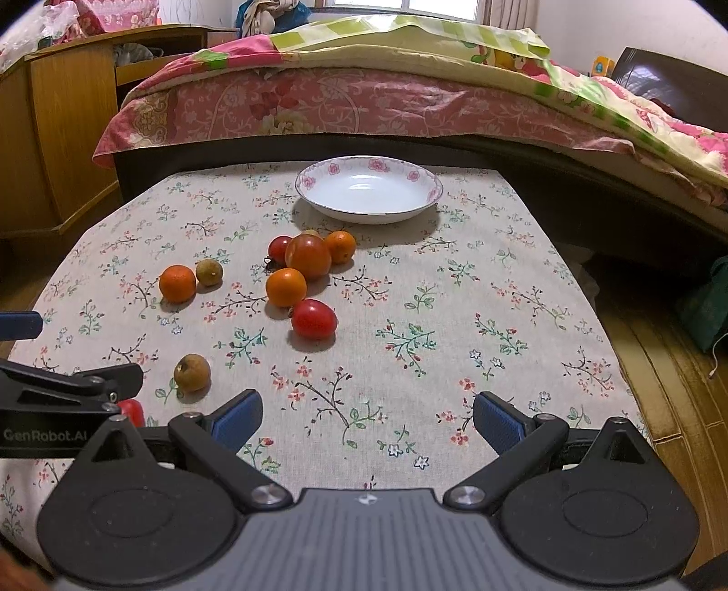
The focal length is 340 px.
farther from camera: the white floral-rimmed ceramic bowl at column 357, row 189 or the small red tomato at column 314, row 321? the white floral-rimmed ceramic bowl
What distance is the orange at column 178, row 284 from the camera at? 0.259 metres
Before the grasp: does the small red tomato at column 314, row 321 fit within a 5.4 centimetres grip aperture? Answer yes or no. yes
